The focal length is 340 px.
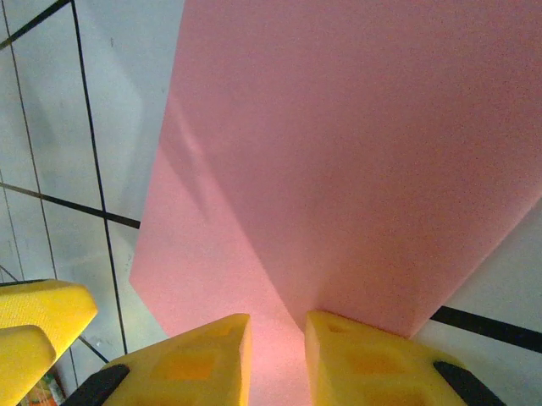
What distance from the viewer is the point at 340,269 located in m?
0.083

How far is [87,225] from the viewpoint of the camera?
0.611 feet

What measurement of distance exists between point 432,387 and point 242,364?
39mm

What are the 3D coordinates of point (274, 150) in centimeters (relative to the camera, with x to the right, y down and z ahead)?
(0.1, -1.5, 8.8)

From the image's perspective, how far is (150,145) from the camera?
5.07 inches

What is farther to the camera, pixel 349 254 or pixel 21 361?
pixel 21 361

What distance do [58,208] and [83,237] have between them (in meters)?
0.037

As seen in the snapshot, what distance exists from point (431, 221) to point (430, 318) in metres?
0.022

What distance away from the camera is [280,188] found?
0.090m

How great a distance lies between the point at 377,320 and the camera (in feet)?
0.261

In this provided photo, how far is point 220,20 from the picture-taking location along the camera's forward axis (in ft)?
0.300

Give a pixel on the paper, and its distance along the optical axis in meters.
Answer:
(339, 127), 0.075 meters

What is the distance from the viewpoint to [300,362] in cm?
9.8

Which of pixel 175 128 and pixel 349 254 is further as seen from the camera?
pixel 175 128

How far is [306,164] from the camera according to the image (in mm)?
83

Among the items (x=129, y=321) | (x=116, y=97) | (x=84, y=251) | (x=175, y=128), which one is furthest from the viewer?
(x=84, y=251)

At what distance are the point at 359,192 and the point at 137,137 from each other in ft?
0.317

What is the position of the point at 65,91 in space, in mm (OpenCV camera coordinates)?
(-105, -59, 170)
